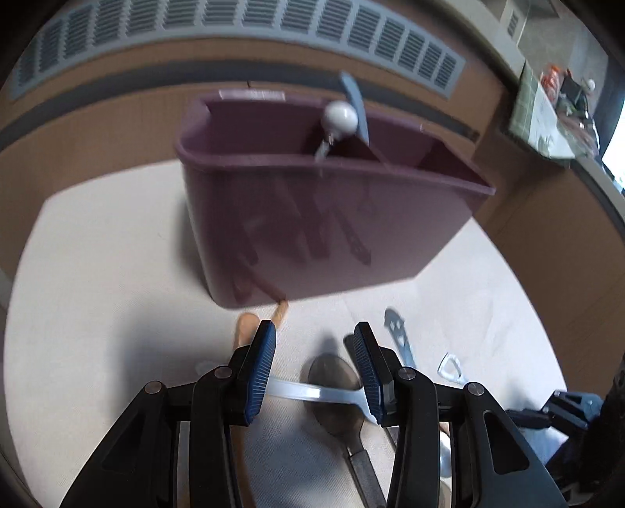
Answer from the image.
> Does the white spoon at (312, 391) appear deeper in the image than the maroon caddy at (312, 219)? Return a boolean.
True
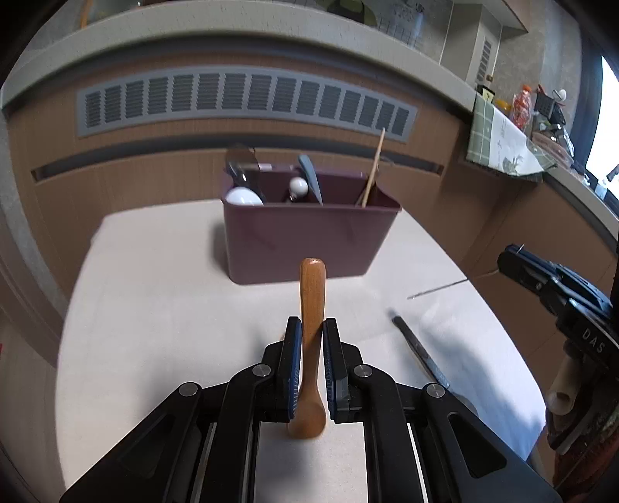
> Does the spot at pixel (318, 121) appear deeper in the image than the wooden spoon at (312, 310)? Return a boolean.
True
